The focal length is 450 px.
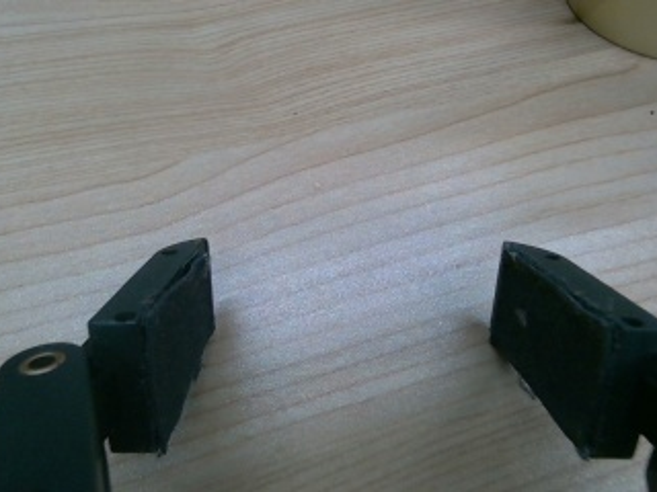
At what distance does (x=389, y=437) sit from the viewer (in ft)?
0.314

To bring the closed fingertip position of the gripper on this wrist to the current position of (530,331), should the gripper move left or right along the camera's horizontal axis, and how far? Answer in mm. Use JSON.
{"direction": "right", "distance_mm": 31}

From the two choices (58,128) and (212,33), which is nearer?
(58,128)

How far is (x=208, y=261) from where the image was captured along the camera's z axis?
0.088m

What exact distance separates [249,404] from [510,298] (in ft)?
0.194

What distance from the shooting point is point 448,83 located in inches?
5.93

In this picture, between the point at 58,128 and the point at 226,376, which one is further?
the point at 58,128

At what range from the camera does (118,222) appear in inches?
4.69

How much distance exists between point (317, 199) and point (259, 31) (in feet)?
0.254

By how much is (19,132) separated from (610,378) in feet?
0.530

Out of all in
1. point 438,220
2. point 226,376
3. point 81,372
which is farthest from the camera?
point 438,220

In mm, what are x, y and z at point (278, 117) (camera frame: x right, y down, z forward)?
(-16, -40, 140)

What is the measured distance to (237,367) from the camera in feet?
0.333

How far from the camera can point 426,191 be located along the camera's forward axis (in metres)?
0.128

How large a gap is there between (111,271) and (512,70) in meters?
0.142

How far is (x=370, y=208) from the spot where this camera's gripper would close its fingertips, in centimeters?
2.2

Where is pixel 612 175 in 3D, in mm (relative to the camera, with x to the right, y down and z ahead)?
(83, -21, 134)

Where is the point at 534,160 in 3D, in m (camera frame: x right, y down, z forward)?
(0.061, -0.025, 0.135)

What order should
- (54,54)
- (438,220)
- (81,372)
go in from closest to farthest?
(81,372) < (438,220) < (54,54)

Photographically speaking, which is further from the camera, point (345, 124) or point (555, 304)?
point (345, 124)

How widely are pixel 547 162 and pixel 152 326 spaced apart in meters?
0.121

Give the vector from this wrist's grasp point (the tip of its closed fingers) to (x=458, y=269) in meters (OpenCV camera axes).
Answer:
(0.029, -0.001, 0.002)

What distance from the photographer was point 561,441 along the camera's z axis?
0.318ft

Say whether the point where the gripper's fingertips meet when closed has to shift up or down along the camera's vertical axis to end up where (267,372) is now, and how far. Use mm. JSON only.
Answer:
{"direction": "down", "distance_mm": 21}

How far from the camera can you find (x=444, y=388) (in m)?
0.101

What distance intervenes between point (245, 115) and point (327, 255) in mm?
56

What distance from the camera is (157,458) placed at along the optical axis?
9.2cm
